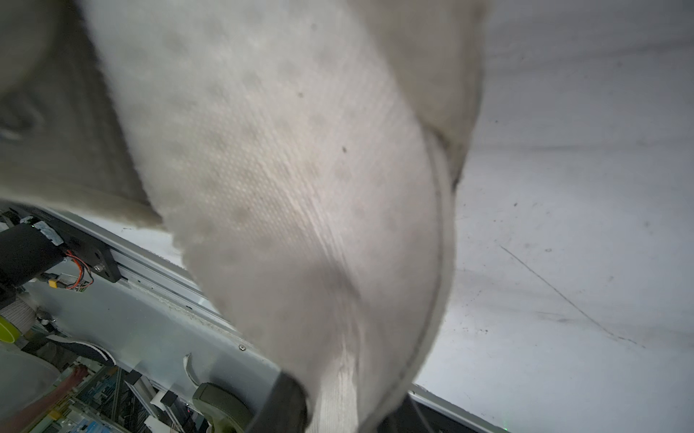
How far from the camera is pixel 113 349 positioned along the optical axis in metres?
0.54

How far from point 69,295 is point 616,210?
72.9 cm

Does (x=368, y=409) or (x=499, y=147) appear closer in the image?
(x=368, y=409)

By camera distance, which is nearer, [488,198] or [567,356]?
[488,198]

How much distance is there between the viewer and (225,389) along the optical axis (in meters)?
0.42

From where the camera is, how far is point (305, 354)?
0.251 feet

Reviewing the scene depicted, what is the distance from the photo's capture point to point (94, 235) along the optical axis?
29.4cm

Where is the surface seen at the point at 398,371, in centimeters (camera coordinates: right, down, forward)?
(1.6, 3.9, 6.5)

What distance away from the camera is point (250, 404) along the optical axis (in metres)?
0.41

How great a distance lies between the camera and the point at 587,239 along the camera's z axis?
0.12 metres

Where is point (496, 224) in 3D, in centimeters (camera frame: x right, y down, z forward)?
(8.3, 0.4, 12.7)

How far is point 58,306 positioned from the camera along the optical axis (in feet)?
1.72

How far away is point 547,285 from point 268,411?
0.15m

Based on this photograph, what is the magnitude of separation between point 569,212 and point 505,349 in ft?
0.33

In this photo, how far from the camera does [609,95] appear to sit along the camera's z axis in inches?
3.55

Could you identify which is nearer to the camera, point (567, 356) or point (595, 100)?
point (595, 100)

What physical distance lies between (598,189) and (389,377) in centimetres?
11.7

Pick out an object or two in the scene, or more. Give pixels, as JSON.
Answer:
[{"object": "grey-white insole", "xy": [300, 168]}]
